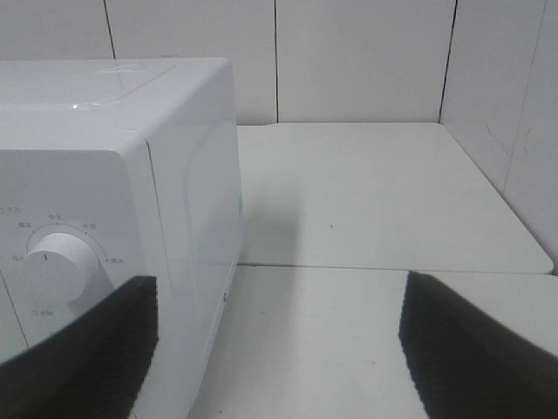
What's the camera depth reading for pixel (74, 377)?
Answer:
Around 0.074m
For this image, determine the depth of pixel (417, 282).
Answer:
Around 0.111m
Looking at this photo, what's the depth of pixel (470, 29)?
Answer:
Around 0.850m
Is pixel (513, 346) in excess of 0.05m from the lens?
Answer:
Yes
Pixel (40, 206) or pixel (394, 127), which one's closer?
Answer:
Pixel (40, 206)
How far back from the lens is pixel (180, 229)?
Answer:
Around 0.319m
